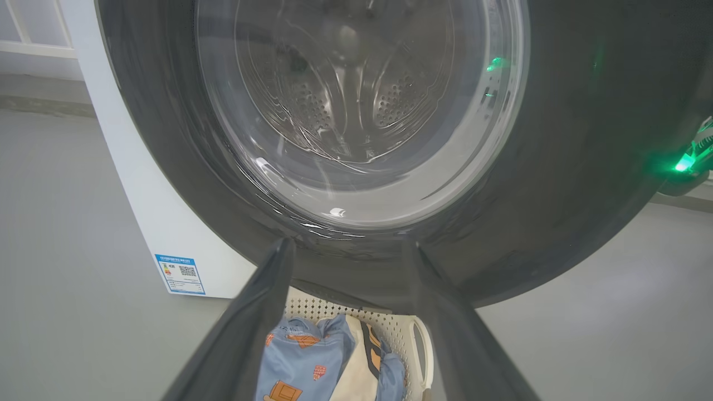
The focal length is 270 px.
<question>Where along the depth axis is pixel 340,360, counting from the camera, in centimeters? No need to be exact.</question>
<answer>Approximately 42cm</answer>
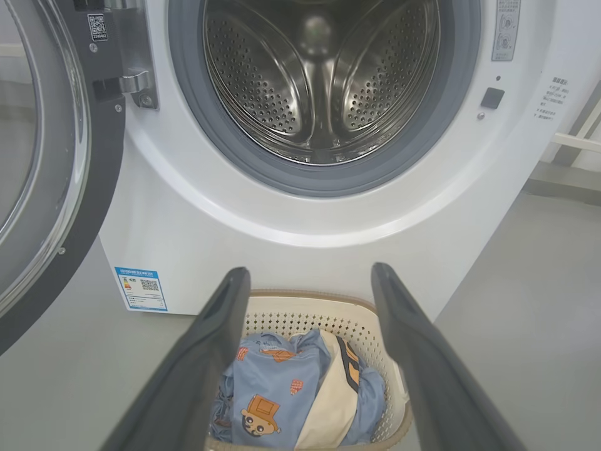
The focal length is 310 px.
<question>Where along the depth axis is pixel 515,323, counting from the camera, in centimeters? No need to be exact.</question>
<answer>Approximately 68cm</answer>
